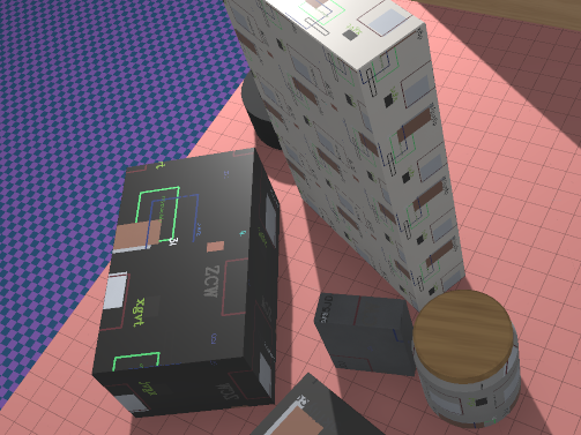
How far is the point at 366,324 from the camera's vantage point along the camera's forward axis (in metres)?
0.661

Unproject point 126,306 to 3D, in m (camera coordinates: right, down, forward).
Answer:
(-0.142, 0.077, 0.725)

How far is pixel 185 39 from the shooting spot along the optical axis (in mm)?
2485

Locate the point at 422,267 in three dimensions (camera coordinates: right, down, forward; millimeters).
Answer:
(113, 43, 708)

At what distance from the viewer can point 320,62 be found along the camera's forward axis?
1.839 ft

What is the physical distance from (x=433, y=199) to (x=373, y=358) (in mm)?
151

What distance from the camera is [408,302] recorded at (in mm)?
765

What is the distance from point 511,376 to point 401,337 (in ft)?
0.296

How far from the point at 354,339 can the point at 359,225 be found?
0.354 feet

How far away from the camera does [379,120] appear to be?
55.6 cm

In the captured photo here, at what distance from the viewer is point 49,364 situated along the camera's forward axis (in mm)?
827

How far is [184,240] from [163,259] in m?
0.025

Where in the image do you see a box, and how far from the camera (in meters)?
(192,287), 0.719 meters

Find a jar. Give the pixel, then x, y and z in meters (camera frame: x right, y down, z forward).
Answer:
(467,358), at (0.131, 0.105, 0.612)

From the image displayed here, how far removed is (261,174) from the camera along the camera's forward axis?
80.9cm

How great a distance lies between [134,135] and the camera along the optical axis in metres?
2.297
